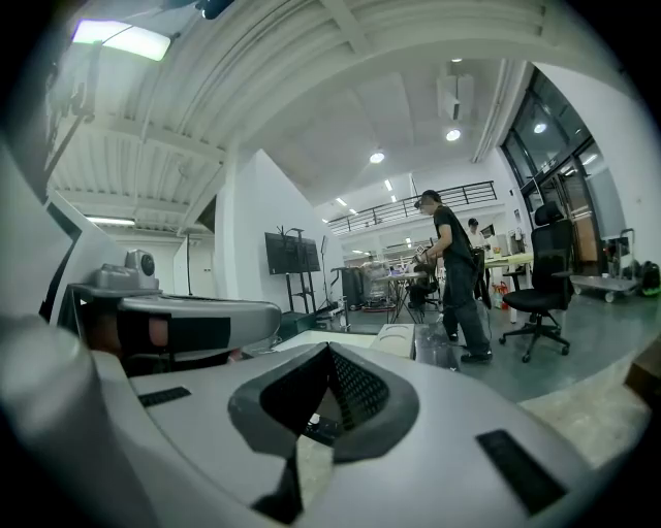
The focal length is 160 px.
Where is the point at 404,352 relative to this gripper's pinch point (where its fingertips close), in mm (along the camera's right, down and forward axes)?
(200, 174, 250)

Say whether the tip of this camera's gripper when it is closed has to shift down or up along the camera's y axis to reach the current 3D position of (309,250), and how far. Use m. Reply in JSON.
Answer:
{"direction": "up", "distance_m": 0.338}

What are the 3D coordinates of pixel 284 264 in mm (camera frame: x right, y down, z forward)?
(-712, -17, 2368)

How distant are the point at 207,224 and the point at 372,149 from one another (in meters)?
5.622

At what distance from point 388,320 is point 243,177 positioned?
271.1 centimetres

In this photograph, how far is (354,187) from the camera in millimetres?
6480

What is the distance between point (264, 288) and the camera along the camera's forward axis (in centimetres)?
219.3

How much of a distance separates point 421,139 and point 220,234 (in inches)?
257.82

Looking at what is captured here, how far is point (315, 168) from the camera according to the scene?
5.469 metres

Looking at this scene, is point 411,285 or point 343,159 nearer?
point 411,285

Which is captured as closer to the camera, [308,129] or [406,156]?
[308,129]

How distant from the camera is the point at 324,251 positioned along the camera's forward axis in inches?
129.67

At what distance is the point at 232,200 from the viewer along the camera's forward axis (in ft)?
3.905

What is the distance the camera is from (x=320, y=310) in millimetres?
3155

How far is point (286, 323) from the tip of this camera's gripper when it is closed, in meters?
0.851

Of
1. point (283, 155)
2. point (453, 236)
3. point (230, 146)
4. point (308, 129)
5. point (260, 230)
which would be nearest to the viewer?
point (453, 236)

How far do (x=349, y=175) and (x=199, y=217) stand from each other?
5.640 m

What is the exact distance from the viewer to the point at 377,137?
4.229m

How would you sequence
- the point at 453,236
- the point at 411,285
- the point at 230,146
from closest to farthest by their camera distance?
the point at 453,236
the point at 230,146
the point at 411,285

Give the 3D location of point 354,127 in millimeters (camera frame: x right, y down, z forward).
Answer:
(745, -4236, 3821)

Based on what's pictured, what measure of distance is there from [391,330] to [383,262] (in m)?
2.591

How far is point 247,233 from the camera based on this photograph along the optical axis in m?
1.285

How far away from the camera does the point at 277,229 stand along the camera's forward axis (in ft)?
8.360

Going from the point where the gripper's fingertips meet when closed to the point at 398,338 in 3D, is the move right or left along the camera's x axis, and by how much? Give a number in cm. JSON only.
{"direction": "right", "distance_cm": 22.0}

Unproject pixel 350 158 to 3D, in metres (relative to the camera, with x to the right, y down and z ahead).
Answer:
(0.754, -4.008, 5.123)

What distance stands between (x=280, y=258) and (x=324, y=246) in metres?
1.158

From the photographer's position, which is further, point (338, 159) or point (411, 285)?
point (338, 159)
